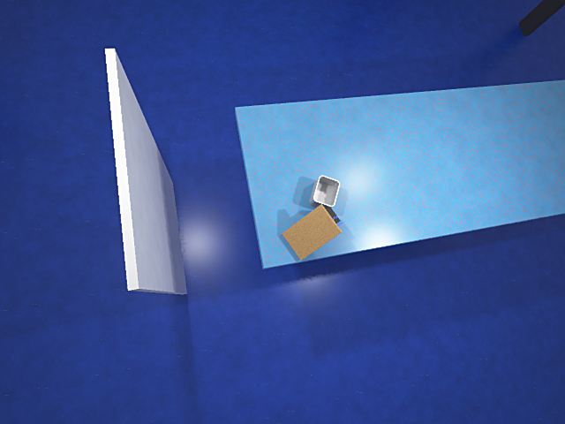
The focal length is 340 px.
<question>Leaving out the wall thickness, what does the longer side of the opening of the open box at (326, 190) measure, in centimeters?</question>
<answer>8.2 centimetres</answer>
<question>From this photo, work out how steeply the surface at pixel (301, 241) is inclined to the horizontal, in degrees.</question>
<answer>36°</answer>
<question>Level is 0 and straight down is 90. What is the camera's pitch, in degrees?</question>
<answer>73°</answer>
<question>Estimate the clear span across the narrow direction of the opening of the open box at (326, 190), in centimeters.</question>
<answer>6.3 centimetres</answer>
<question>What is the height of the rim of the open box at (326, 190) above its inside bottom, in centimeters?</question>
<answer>5.1 centimetres</answer>
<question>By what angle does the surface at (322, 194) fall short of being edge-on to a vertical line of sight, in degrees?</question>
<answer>90°</answer>
